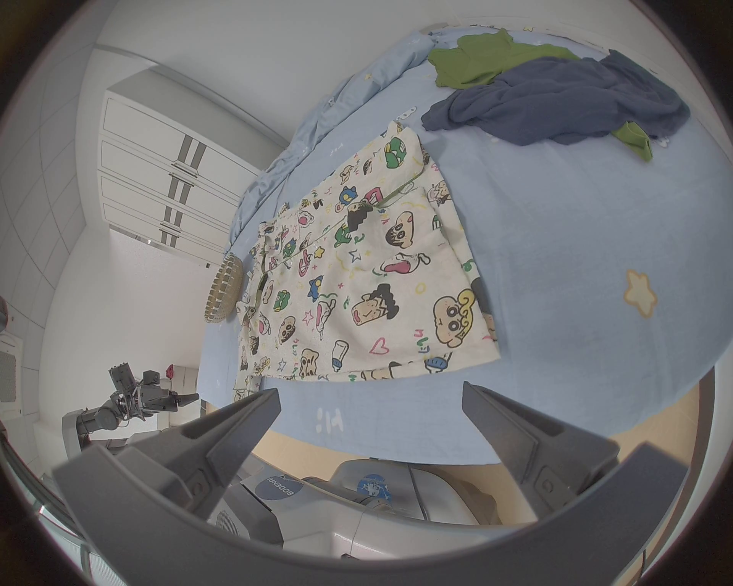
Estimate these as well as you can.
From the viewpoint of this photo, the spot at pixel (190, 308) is 201.8 centimetres away.
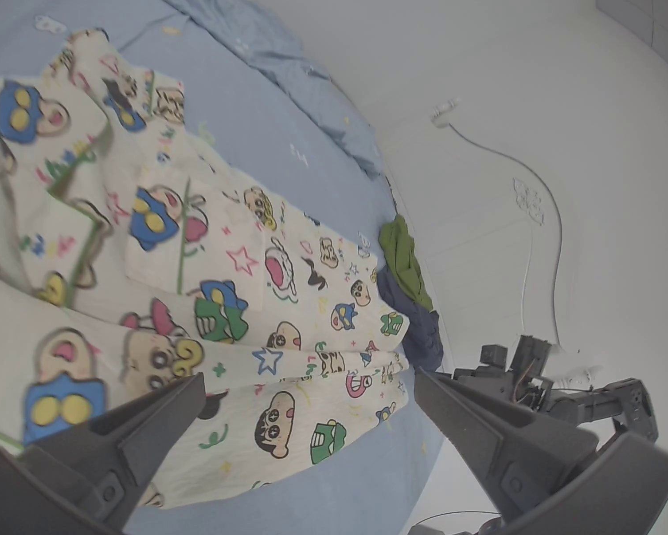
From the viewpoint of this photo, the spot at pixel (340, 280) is 34.2 centimetres away.
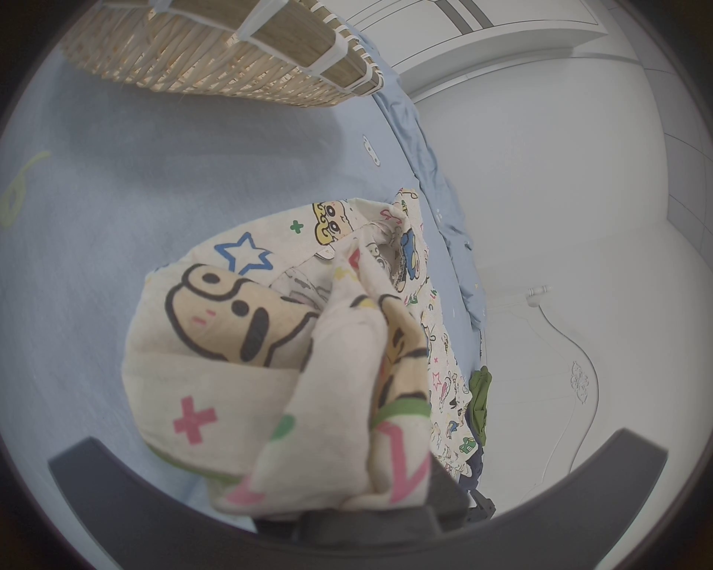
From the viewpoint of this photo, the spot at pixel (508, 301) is 115.7 centimetres away.
